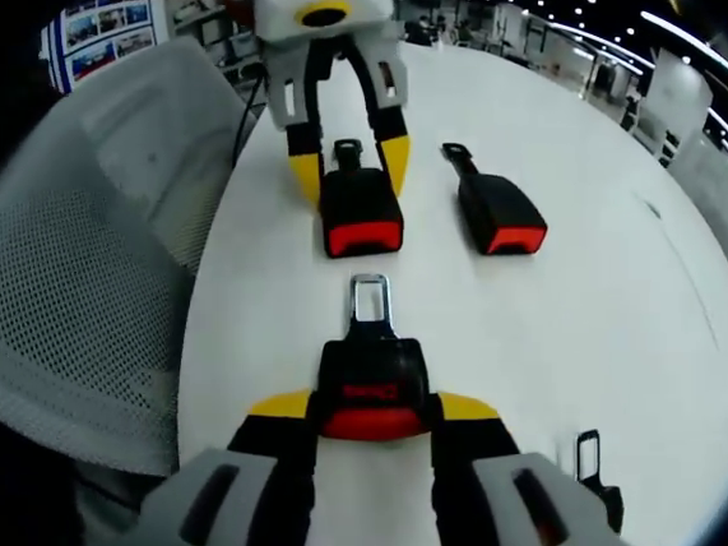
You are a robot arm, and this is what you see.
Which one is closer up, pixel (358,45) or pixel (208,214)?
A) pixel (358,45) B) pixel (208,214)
A)
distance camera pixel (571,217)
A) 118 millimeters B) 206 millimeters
B)
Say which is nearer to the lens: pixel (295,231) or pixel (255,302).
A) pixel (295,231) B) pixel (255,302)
B)
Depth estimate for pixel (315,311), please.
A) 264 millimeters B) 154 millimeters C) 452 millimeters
B)
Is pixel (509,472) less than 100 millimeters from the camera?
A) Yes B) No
A)
